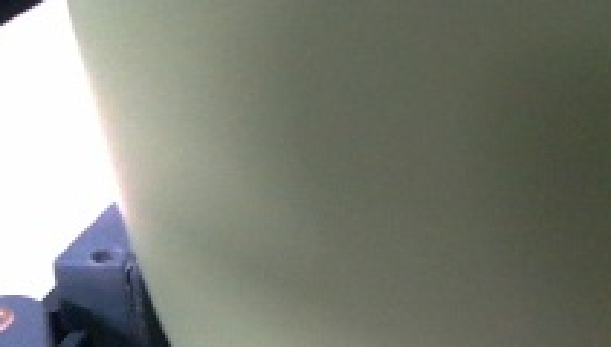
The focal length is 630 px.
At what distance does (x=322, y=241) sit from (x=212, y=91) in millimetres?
14

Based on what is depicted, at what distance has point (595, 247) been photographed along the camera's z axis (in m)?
0.044

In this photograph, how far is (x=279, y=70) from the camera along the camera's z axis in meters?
0.044

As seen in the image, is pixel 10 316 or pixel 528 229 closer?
pixel 528 229

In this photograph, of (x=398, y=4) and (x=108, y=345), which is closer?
(x=398, y=4)

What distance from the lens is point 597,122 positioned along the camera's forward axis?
39 mm

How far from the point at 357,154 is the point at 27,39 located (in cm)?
53.9

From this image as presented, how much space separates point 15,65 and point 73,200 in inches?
6.66

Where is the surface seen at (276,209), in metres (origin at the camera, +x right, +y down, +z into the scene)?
(-0.002, 0.003, 0.051)

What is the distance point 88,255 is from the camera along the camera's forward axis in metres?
0.079

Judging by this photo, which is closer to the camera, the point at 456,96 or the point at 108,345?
the point at 456,96

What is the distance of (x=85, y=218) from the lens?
0.376 metres

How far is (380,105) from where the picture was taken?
0.139 feet

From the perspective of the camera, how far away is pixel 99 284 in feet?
0.253

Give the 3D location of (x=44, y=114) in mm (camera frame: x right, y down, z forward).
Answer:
(-171, -41, 452)

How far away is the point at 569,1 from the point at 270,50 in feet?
0.065

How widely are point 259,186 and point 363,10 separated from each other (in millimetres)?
18

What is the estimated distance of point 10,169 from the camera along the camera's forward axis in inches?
16.47

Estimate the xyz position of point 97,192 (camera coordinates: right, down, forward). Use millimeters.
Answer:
(-118, 10, 390)

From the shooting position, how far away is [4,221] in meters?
0.387

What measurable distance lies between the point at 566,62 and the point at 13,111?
476mm
